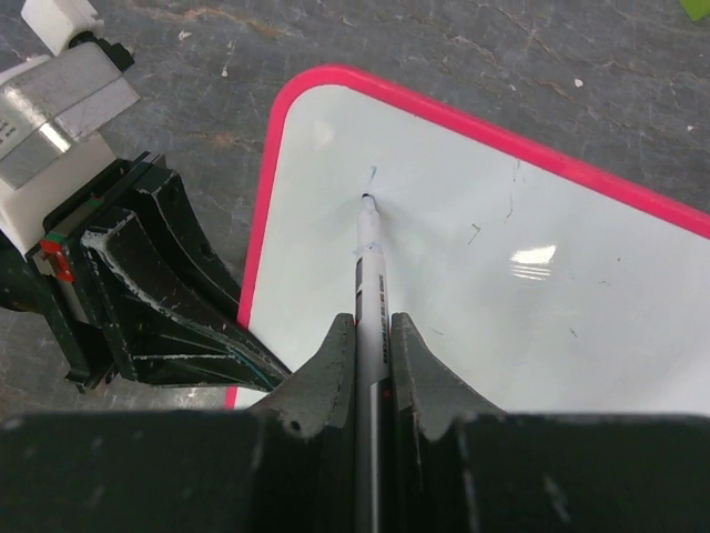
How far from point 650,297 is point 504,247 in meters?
0.052

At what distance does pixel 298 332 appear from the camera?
0.757ft

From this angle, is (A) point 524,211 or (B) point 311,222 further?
(B) point 311,222

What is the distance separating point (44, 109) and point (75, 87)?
0.52 inches

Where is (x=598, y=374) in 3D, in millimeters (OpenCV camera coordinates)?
(93, 41, 178)

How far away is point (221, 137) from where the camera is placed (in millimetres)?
383

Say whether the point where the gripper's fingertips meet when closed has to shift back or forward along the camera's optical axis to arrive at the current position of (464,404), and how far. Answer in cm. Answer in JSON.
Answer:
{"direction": "back", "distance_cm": 7.0}

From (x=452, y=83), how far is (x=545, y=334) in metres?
0.271

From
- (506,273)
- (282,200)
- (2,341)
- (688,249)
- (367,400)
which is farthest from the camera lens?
(2,341)

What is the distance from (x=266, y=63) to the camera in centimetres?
39.1

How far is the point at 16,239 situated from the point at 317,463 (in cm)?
17.7

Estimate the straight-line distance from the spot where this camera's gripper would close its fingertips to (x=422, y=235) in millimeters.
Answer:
45

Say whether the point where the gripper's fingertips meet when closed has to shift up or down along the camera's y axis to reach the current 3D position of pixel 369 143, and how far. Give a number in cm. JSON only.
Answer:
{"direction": "up", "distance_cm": 6.1}

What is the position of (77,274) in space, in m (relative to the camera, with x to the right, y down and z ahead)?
(-0.107, 0.003, 0.190)

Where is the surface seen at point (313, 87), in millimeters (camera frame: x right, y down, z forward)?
(-14, -61, 165)

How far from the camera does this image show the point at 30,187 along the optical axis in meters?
0.177

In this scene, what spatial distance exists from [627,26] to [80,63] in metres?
0.416

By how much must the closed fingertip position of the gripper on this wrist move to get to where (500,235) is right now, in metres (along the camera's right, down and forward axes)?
(0.044, -0.028, 0.016)

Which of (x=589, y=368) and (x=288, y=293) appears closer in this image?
(x=589, y=368)

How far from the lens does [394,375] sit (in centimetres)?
10.2

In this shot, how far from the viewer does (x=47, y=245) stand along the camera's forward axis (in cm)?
18.4

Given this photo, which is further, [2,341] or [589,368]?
[2,341]

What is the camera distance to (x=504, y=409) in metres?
0.209

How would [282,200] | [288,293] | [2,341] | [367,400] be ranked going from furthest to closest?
[2,341]
[288,293]
[282,200]
[367,400]

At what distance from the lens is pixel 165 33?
1.305 ft

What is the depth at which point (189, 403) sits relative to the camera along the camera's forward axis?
0.354 m

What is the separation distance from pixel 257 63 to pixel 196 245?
221mm
